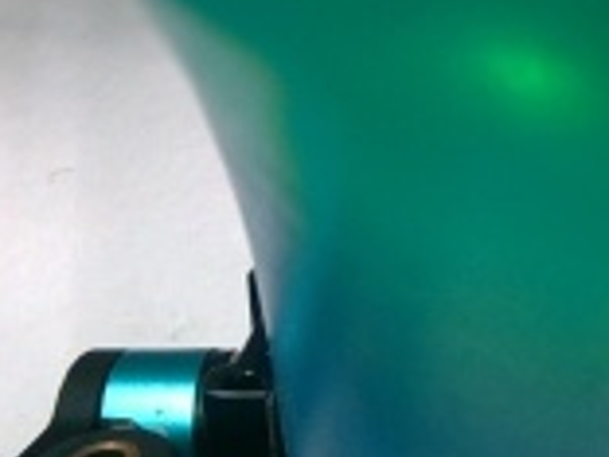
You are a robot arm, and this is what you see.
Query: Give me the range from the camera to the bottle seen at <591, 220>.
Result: Estimated at 4.7 centimeters.
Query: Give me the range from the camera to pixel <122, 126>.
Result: Estimated at 30.2 centimeters.
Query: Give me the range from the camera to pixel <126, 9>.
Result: Estimated at 35.4 centimeters.
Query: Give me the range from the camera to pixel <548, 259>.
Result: Estimated at 4.9 centimeters.
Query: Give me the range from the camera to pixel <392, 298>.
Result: Estimated at 5.5 centimeters.
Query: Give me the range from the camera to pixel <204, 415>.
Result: Estimated at 8.3 centimeters.
